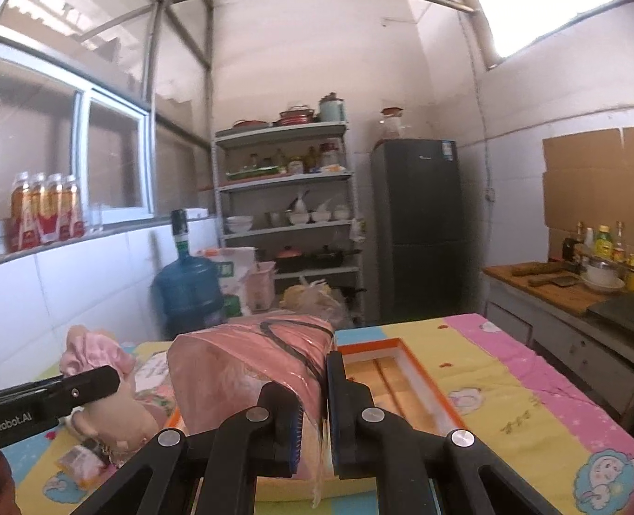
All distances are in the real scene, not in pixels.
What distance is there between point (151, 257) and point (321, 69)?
6.972 ft

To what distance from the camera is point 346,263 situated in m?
2.143

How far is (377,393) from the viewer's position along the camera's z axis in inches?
12.45

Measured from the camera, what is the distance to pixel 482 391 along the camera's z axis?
0.924ft

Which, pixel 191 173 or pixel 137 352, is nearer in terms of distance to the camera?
pixel 137 352

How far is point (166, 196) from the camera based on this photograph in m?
1.527

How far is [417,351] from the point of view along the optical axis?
1.350ft

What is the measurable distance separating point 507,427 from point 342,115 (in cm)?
206.9

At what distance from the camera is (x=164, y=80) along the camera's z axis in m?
1.341

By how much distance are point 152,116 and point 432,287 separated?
79.48 inches

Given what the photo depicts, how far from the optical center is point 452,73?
1.807m

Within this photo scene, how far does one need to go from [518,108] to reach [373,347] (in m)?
1.725

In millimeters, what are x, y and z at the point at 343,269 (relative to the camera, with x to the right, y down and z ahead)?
(190, 84, 2043)

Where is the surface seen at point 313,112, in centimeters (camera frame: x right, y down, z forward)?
(-2.3, -109.4, 196.9)

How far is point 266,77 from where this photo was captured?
214.8cm

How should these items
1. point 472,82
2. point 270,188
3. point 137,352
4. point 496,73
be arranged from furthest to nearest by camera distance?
point 270,188
point 472,82
point 496,73
point 137,352

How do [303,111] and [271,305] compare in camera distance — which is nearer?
[271,305]

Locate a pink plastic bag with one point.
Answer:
(241, 366)
